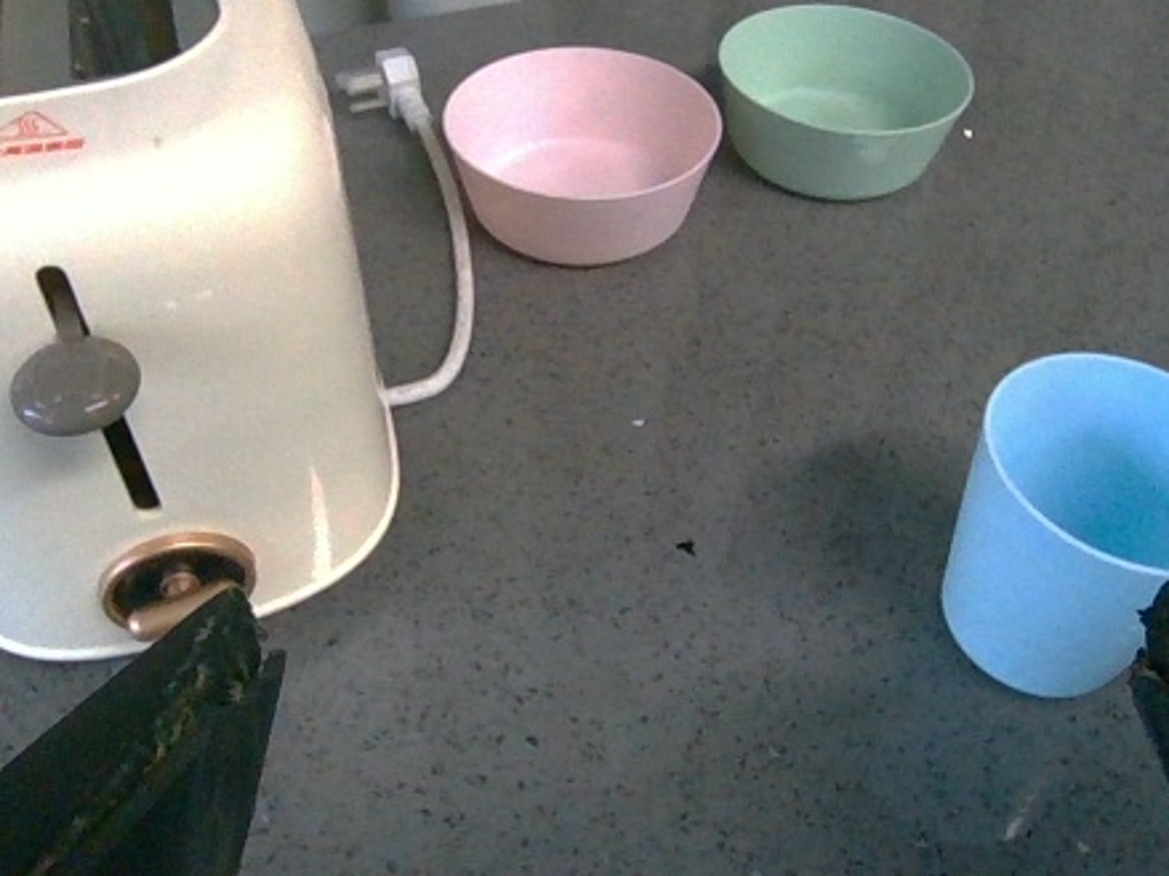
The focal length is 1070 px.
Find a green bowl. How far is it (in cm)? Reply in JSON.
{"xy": [845, 97], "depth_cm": 53.8}
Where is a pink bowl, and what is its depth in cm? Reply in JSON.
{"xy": [584, 147], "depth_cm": 50.0}
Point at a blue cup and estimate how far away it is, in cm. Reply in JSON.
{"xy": [1117, 483], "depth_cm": 32.0}
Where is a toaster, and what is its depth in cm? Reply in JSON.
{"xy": [65, 294], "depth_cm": 21.6}
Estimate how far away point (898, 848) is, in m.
0.284
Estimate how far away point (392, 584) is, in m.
0.336
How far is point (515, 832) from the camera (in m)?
0.283
